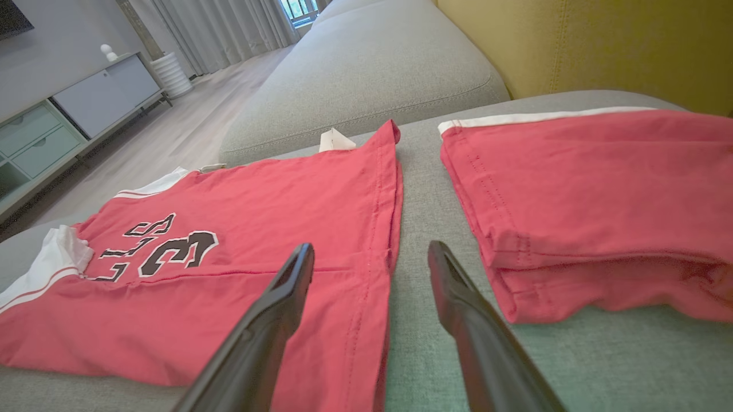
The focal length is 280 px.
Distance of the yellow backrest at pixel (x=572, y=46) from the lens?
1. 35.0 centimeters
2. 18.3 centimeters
1
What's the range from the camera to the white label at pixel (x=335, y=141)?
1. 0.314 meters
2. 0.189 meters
1
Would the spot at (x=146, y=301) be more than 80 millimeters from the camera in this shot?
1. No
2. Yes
2
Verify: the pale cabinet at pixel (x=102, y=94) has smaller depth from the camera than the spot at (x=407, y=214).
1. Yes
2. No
2
